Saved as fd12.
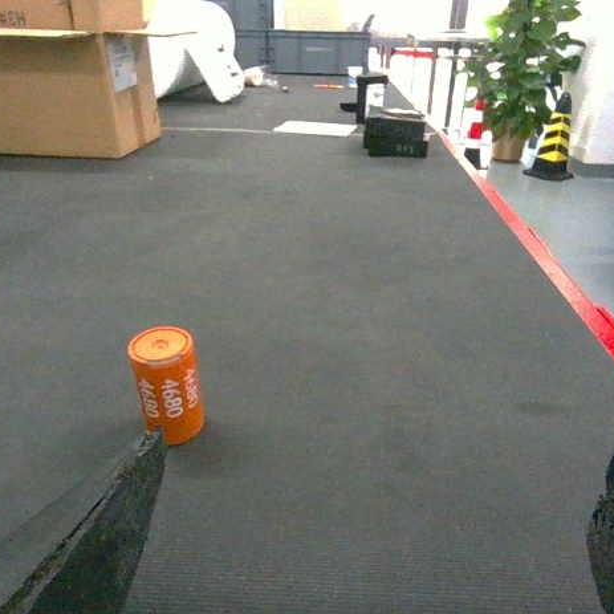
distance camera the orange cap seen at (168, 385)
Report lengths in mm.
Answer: 380 mm
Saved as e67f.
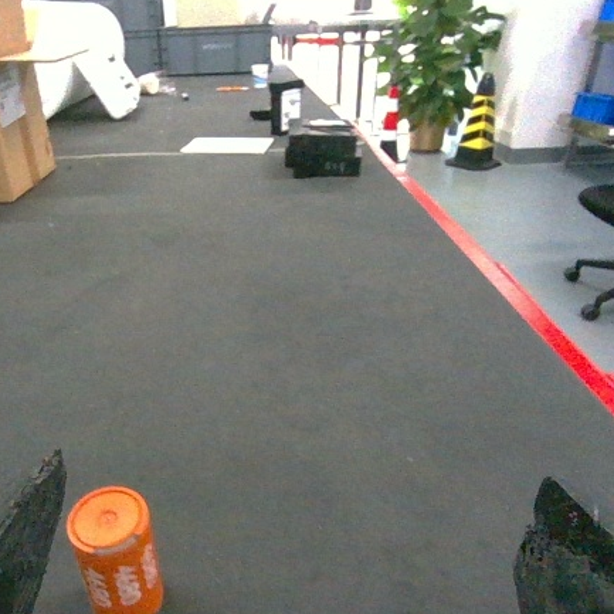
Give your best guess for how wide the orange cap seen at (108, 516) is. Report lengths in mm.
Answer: 44 mm
